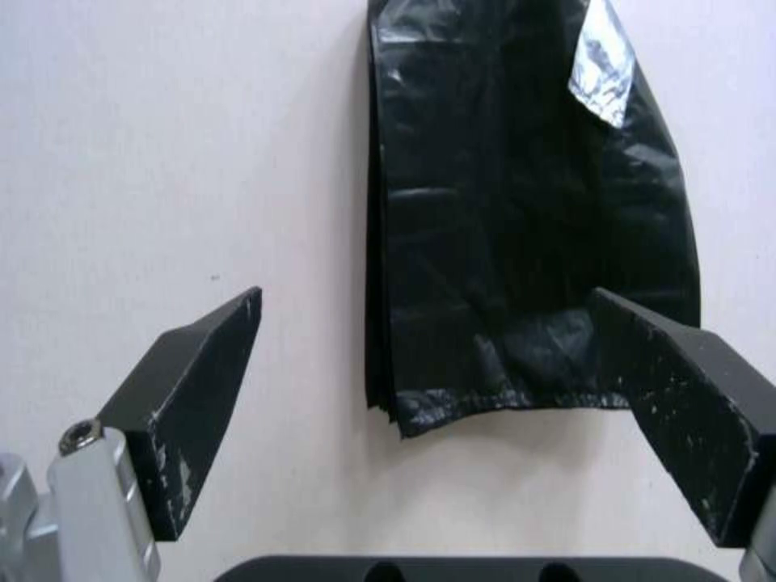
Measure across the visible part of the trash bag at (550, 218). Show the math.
Real span ≈ 31.0 cm
Edge pixels: (368, 218), (690, 218)
Apparent span = 690 - 368 = 322 px
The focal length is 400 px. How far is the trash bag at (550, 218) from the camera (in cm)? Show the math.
Depth = focal length · real span / apparent span = 400 · 31.0 / 322 = 38.5 cm
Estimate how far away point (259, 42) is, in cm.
36.9
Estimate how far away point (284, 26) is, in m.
0.370
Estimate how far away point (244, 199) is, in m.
0.385
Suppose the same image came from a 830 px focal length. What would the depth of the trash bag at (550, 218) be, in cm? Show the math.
Depth = focal length · real span / apparent span = 830 · 31.0 / 322 = 79.9 cm
